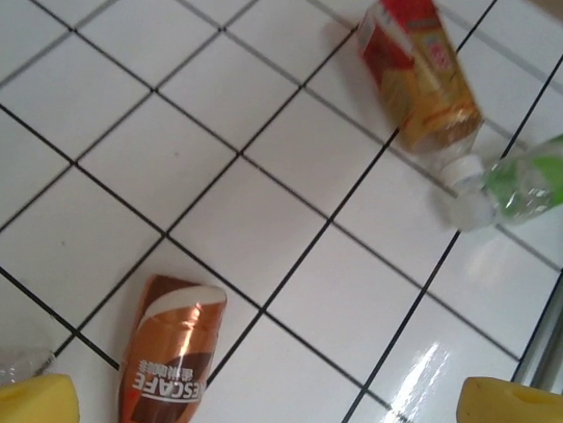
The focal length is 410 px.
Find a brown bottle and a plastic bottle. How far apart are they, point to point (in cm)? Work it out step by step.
Brown bottle: at (170, 350), depth ~ 25.1 cm
Plastic bottle: at (526, 184), depth ~ 33.5 cm
Difference in the image plane ~ 29.6 cm
Depth difference = 33.5 - 25.1 = 8.4 cm
Straight-line distance = sqrt(difference in the image plane**2 + depth difference**2) = sqrt(29.6**2 + 8.4**2) = 30.8 cm
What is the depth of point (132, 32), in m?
0.39
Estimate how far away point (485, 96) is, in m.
0.43
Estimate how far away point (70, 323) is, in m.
0.30
